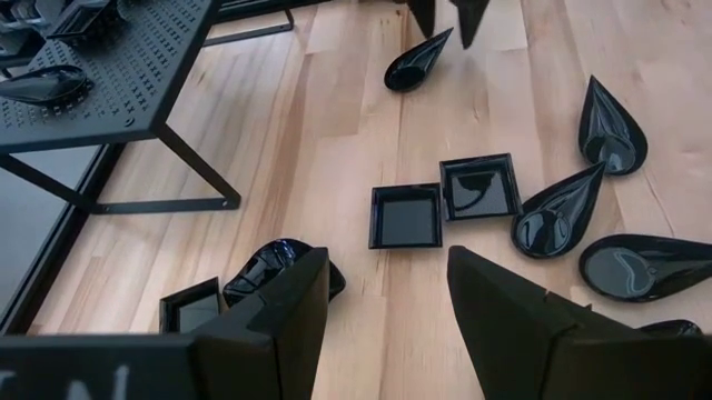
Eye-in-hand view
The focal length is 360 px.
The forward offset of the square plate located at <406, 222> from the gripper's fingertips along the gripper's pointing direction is 20.2 centimetres.
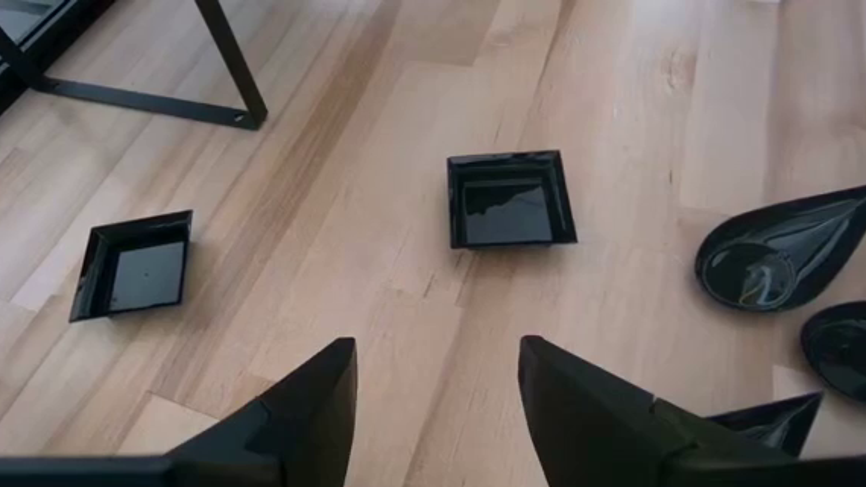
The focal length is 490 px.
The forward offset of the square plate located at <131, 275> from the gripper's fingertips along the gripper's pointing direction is 16.7 centimetres.
